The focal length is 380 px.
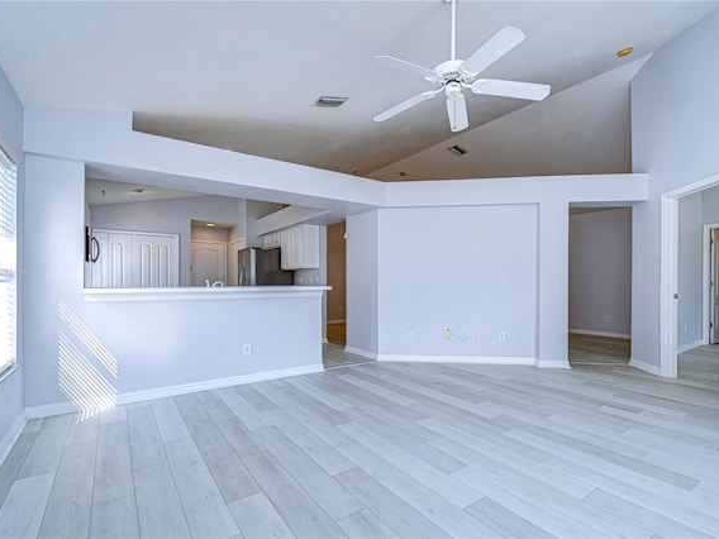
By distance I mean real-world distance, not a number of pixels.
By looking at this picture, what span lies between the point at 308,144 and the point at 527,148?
3.67 metres

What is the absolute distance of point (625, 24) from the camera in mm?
3411

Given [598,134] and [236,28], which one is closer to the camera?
[236,28]

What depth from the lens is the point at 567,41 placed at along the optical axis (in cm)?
347

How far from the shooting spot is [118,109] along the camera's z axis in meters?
3.30

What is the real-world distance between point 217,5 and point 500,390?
3809 millimetres

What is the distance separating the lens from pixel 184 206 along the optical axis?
283 inches

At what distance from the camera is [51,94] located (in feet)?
9.64

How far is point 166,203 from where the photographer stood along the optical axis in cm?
697

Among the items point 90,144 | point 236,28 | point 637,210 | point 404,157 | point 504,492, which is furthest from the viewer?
point 404,157

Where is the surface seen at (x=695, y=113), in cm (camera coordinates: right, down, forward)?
(335, -156, 375)

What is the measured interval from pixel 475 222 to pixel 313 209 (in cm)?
239

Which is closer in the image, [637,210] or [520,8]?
[520,8]

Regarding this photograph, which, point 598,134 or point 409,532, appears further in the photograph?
point 598,134

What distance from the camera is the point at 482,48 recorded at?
201cm

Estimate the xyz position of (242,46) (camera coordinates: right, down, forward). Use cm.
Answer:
(-84, -160, 278)

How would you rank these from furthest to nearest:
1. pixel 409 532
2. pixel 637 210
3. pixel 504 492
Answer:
pixel 637 210 → pixel 504 492 → pixel 409 532

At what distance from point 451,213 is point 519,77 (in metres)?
1.70

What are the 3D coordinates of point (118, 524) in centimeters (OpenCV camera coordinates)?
(-108, 115, 176)

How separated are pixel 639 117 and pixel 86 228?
6234mm

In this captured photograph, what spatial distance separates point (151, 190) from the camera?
567 centimetres

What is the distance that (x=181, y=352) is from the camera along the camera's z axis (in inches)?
147

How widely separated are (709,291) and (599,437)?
5278 millimetres
